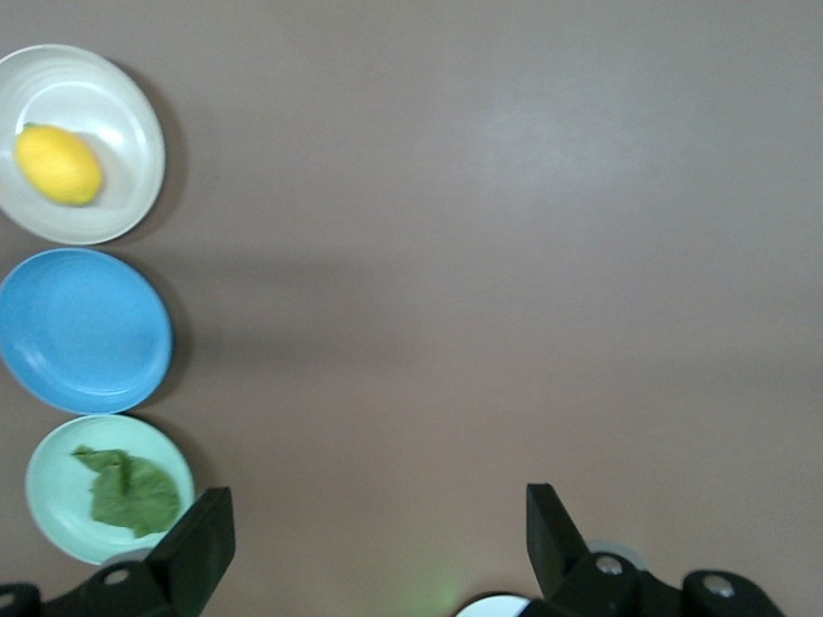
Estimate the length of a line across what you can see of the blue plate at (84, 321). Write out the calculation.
Actual size ≈ 19.0 cm
Edge pixels: (86, 250), (86, 413)
Size in the image = 413 - 250 = 163 px
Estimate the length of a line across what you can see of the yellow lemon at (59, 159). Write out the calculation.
Actual size ≈ 6.6 cm
Edge pixels: (43, 193), (72, 134)
Size in the image = √((72 - 43)² + (193 - 134)²) = 66 px
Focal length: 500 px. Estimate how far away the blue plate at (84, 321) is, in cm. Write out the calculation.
Depth = focal length · actual size / size in the image = 500 · 19.0 / 163 = 58.3 cm
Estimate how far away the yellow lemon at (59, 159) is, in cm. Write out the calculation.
Depth = focal length · actual size / size in the image = 500 · 6.6 / 66 = 50.0 cm
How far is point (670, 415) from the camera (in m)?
0.608
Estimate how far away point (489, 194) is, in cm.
54.6
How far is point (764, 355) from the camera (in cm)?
59.0
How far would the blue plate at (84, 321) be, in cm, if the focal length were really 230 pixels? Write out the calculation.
Depth = focal length · actual size / size in the image = 230 · 19.0 / 163 = 26.8 cm
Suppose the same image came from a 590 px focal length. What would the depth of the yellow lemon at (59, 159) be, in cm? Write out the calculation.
Depth = focal length · actual size / size in the image = 590 · 6.6 / 66 = 59.0 cm
